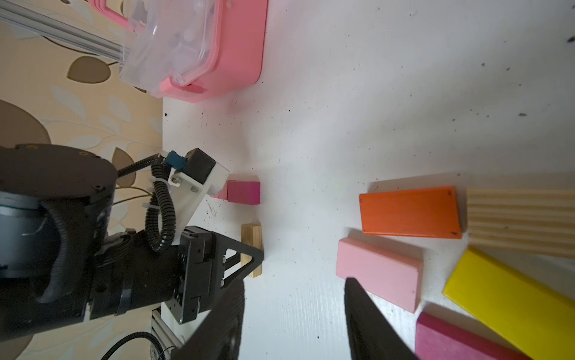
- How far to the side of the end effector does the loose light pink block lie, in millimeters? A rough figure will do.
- It's 63 mm right.
